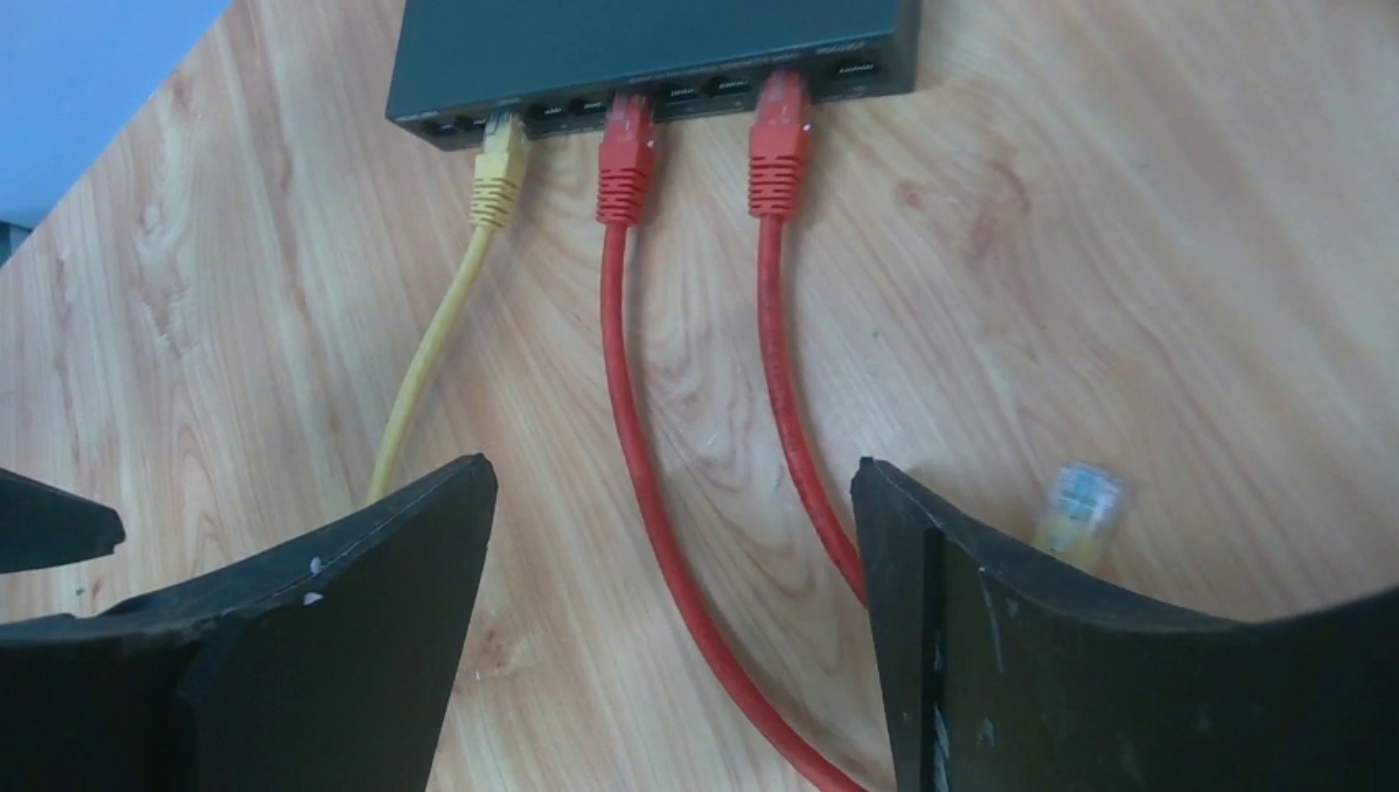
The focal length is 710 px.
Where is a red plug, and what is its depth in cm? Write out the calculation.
Pixel: (779, 139)
Edges: (779, 71), (779, 218)
Size in pixels = 218 - 71 = 147 px
True size ≈ 3.5 cm
Depth = focal length · true size / size in pixels = 710 · 3.5 / 147 = 16.9 cm
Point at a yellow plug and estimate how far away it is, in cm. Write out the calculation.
Pixel: (502, 160)
Edges: (481, 227), (517, 114)
Size in pixels = √((517 - 481)² + (227 - 114)²) = 119 px
True size ≈ 3.5 cm
Depth = focal length · true size / size in pixels = 710 · 3.5 / 119 = 20.9 cm
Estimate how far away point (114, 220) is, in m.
0.346
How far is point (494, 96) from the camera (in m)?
0.199
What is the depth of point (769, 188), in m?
0.171
